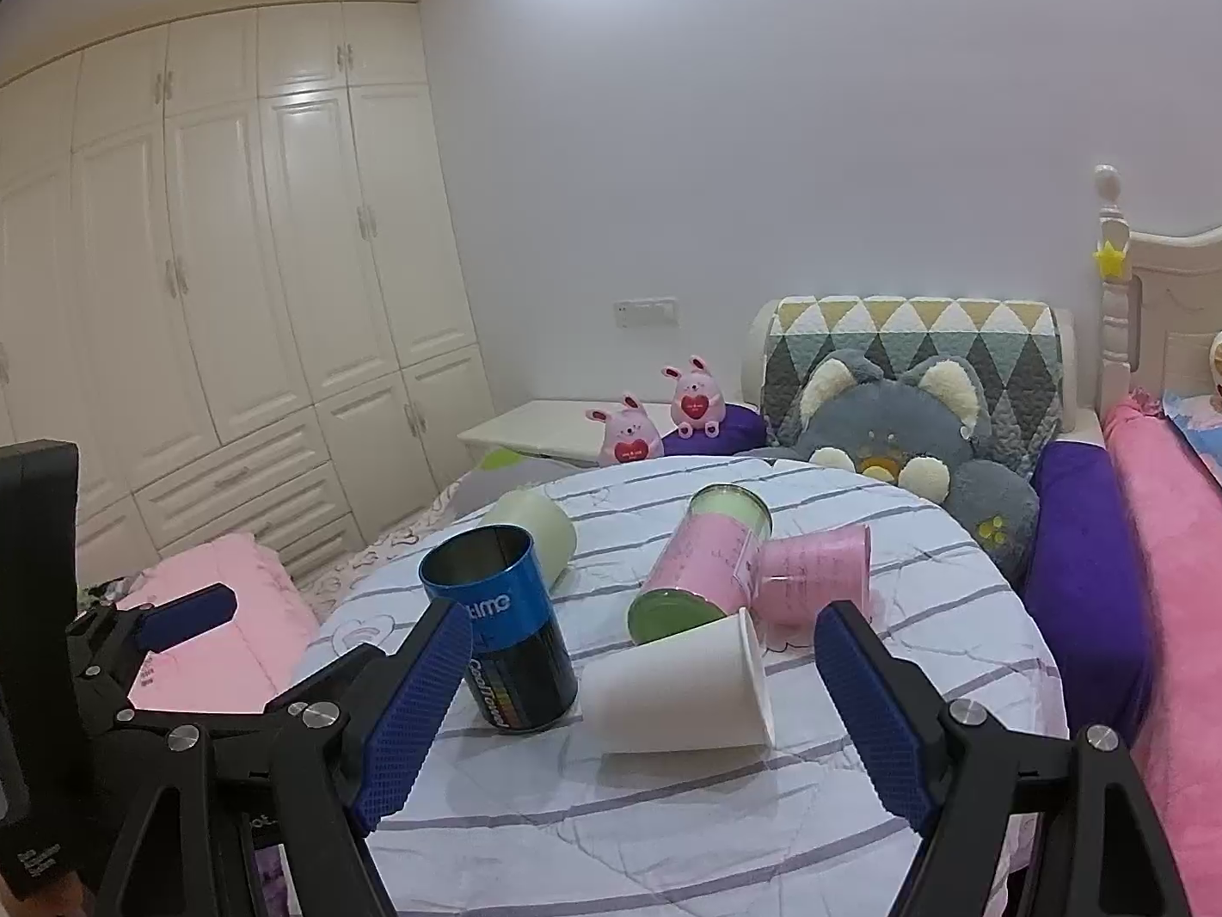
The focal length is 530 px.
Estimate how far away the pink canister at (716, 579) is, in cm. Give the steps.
Physical size ≈ 6.3 cm
Endpoints: (664, 550), (751, 600)
Size in the image = sqrt((751 - 664)^2 + (600 - 550)^2) = 100 px
Depth = focal length * physical size / size in the image = 530 * 6.3 / 100 = 33.4 cm
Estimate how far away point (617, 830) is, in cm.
21.2
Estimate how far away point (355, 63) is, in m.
1.485
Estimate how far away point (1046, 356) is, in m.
0.786
